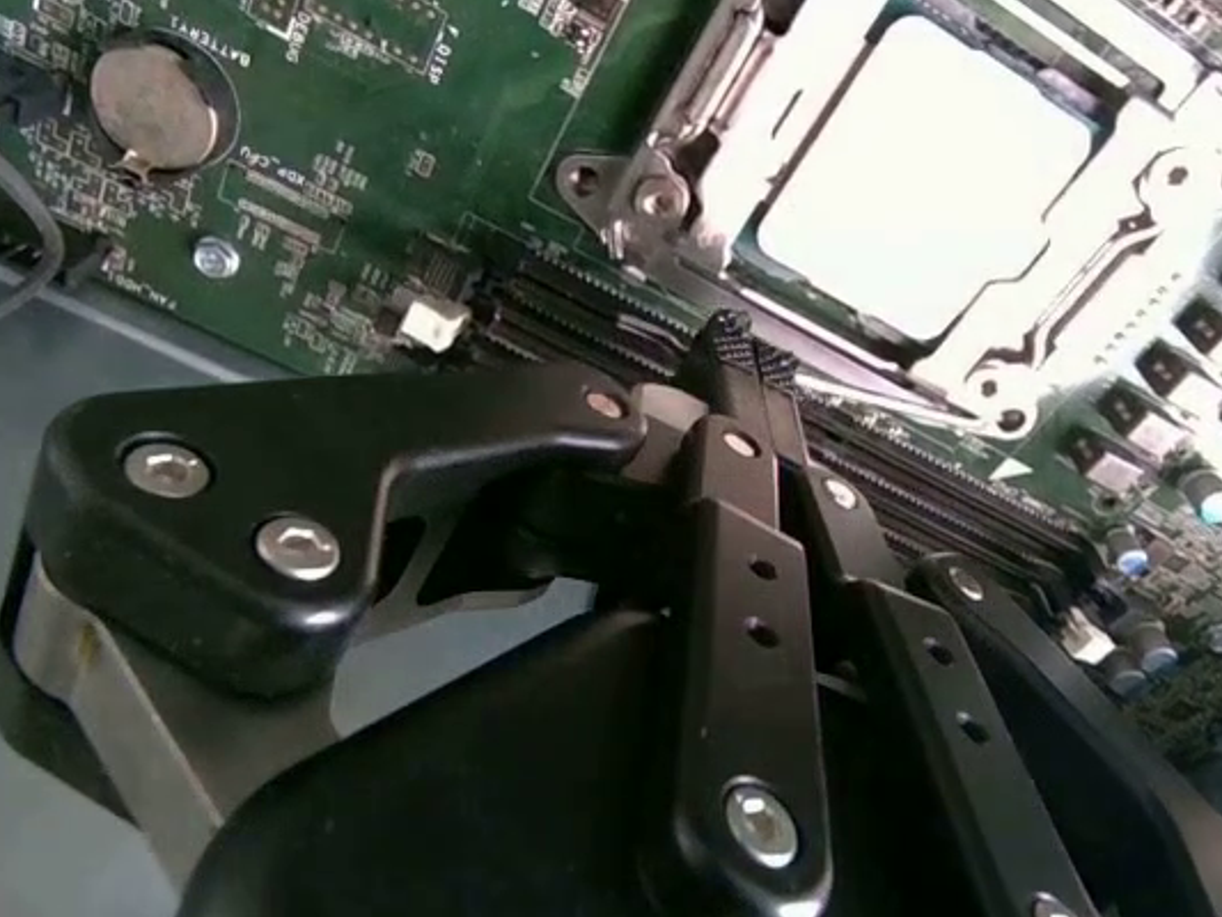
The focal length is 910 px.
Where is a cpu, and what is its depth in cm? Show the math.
Position in the image: (922, 168)
Edges: (854, 308), (1007, 66)
Size in pixels = √((1007 - 854)² + (308 - 66)²) = 286 px
Real size ≈ 4.4 cm
Depth = focal length × real size / size in pixels = 910 × 4.4 / 286 = 14.0 cm
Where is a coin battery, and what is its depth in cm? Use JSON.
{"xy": [159, 102], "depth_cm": 14.4}
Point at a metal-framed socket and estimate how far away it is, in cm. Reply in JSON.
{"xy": [688, 115], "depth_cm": 14.2}
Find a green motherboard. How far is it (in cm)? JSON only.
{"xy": [319, 35], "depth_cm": 14.4}
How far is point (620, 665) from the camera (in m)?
0.08
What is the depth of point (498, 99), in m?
0.15
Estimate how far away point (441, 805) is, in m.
0.06
